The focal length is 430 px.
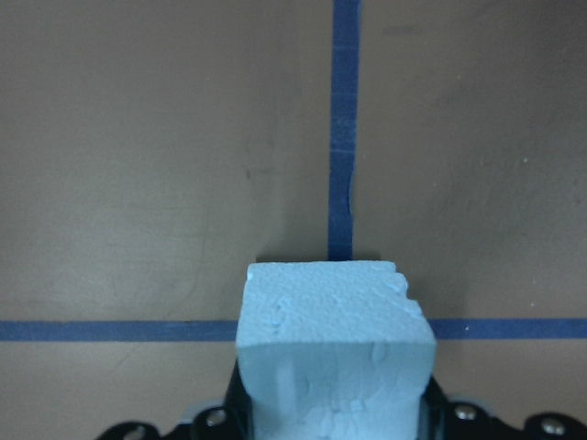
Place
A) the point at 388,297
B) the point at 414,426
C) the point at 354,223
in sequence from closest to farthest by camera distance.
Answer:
the point at 414,426
the point at 388,297
the point at 354,223

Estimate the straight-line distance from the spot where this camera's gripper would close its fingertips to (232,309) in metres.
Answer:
0.05

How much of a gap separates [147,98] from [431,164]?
0.363ft

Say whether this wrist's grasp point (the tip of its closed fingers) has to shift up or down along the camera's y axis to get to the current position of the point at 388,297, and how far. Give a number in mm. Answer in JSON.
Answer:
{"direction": "up", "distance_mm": 32}

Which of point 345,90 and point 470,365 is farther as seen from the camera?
point 470,365

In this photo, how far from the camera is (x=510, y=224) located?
0.17 m

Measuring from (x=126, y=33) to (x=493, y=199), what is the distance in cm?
15.2

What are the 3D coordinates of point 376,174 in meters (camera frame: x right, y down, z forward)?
(0.032, -0.018, 0.167)

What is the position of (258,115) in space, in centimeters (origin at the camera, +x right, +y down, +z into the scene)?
(-1.4, -3.9, 16.0)

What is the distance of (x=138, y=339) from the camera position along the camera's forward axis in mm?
185

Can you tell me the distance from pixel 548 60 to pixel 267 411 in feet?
0.51

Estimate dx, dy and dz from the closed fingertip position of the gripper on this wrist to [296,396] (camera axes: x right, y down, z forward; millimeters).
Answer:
(-11, -8, -40)

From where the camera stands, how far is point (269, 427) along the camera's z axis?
4.53 inches

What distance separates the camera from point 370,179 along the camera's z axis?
0.17m

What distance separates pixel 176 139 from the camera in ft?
0.53

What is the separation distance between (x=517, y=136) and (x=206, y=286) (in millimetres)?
137

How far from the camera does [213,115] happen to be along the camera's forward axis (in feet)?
0.53

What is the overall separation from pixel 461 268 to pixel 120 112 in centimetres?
14.8

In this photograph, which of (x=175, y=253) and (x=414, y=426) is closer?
(x=414, y=426)

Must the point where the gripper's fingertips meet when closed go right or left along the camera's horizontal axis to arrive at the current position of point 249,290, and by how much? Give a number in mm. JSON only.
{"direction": "left", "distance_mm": 28}

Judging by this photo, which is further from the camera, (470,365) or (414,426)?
(470,365)

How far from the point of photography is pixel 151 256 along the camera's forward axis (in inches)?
6.88

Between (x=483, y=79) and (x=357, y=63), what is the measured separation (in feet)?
0.15

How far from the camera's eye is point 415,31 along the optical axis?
15.3 cm

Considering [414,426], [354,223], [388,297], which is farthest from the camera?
[354,223]

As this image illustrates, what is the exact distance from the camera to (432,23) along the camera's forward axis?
0.15 m

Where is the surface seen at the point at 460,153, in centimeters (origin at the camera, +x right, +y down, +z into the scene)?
(6.4, -2.6, 16.5)
